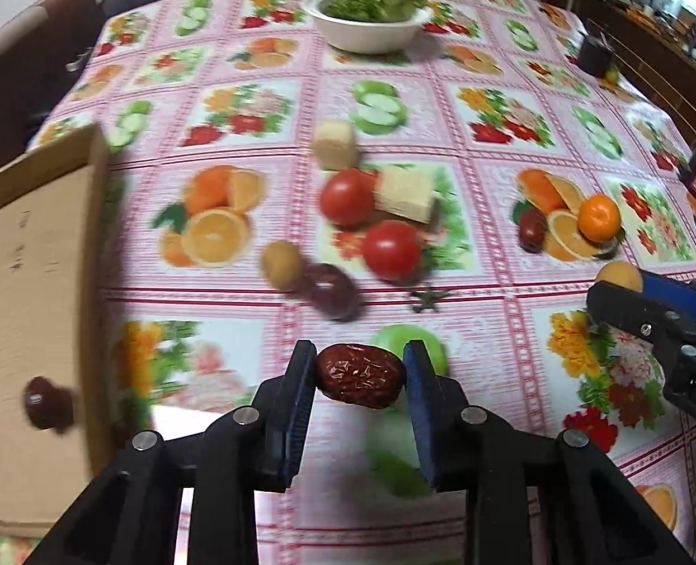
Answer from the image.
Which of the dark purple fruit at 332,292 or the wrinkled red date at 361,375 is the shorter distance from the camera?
The wrinkled red date
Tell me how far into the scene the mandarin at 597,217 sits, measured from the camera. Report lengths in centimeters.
Roughly 18.5 cm
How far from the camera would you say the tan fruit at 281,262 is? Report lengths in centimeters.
Roughly 16.9 cm
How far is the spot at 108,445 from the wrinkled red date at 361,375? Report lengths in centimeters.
Roughly 13.6 cm
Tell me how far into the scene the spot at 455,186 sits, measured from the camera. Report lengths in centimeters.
Roughly 22.7 cm
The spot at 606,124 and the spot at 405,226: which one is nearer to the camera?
The spot at 405,226
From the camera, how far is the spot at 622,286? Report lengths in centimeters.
Roughly 12.2 cm
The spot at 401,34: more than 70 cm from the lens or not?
No
